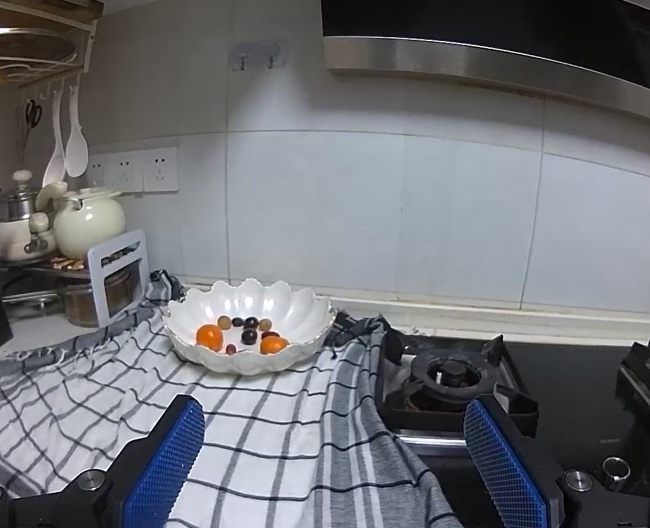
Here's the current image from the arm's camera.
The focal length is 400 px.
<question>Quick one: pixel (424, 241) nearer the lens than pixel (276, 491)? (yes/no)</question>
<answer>no</answer>
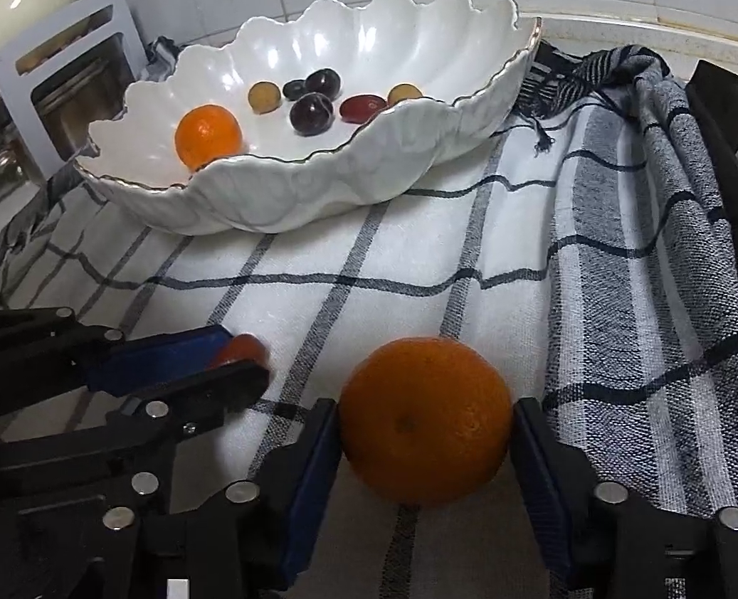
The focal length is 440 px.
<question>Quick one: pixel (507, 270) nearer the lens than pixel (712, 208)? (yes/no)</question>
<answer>no</answer>
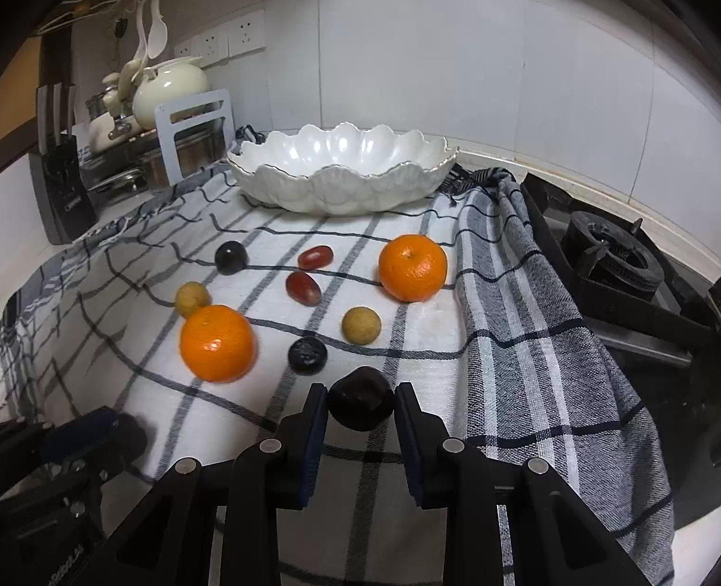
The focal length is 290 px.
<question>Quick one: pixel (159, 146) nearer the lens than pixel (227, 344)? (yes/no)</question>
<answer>no</answer>
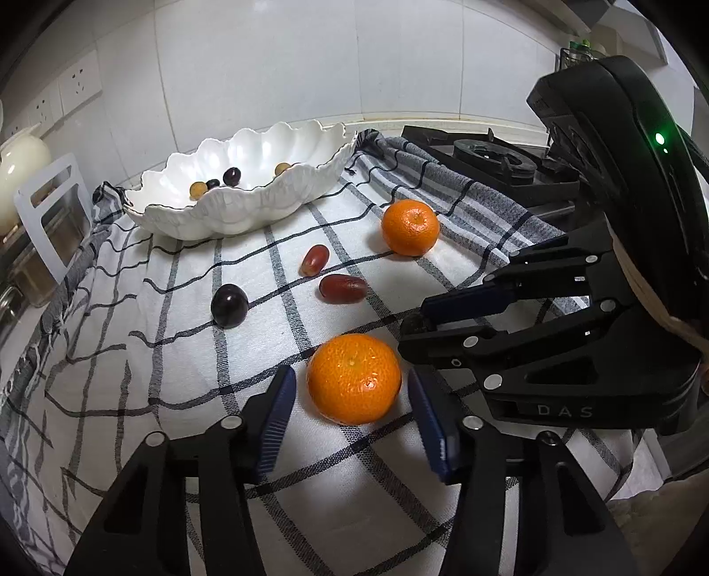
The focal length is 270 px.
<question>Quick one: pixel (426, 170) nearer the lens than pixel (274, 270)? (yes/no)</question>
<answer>no</answer>
